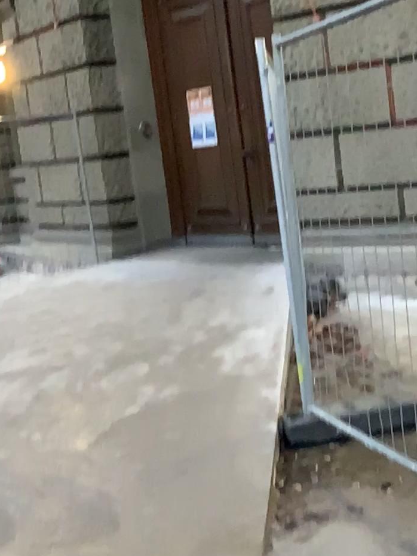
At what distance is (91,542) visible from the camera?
3.74 metres

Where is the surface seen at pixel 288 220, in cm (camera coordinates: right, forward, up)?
(39, 454, 28)

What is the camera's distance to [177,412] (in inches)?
198

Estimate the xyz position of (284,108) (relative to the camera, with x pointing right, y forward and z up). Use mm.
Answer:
(350, 4336, 783)

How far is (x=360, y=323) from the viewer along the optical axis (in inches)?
156

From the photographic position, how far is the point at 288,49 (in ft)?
13.7

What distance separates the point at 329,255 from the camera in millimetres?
4210

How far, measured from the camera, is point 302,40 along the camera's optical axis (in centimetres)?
407

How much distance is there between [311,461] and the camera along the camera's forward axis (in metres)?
4.42

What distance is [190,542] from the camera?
362 cm

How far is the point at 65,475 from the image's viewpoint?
4464mm
